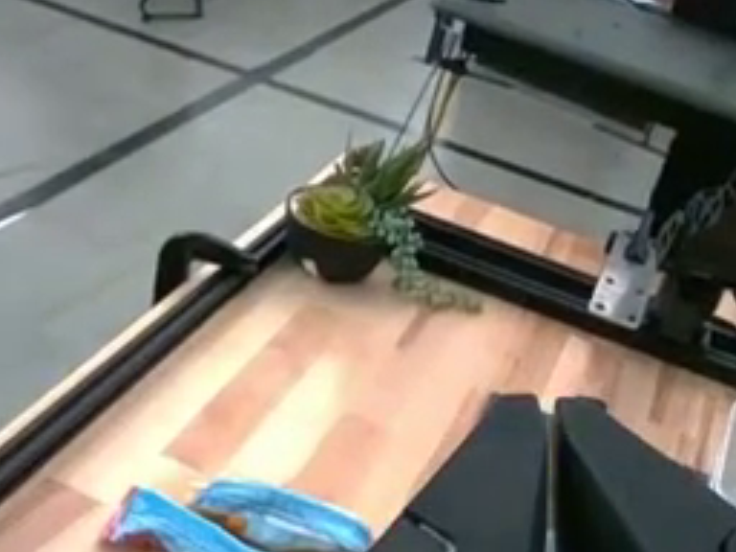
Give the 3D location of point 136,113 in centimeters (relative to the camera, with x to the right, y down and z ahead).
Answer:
(-57.8, -41.2, 243.1)

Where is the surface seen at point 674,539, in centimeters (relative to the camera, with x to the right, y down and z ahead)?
(2.3, 2.0, 6.8)

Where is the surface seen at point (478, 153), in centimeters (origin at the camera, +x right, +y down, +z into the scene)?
(31.5, -34.0, 258.1)

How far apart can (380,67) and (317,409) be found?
2.387 metres

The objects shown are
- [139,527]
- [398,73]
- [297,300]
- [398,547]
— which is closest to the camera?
[398,547]

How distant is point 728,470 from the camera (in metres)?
0.573

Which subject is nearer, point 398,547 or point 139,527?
point 398,547

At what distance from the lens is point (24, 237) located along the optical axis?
1989 mm

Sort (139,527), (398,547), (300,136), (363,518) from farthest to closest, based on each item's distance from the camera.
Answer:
(300,136), (363,518), (139,527), (398,547)

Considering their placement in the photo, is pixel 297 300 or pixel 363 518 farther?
pixel 297 300

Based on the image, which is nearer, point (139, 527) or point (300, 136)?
point (139, 527)

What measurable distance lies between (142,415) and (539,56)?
70.7 cm

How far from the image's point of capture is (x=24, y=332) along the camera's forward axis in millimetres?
1786

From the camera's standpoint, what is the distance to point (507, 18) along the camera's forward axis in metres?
1.117

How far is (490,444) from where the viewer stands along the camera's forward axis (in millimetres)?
90

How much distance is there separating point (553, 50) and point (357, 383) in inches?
23.99

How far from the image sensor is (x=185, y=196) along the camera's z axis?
2.187 metres

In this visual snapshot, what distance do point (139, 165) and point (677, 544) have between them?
89.74 inches

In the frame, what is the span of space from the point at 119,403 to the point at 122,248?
1.477 m

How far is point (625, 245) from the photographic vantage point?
0.841 metres

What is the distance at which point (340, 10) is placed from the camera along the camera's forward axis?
3.165 metres

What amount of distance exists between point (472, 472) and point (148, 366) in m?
0.552

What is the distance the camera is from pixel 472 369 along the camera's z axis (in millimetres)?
667
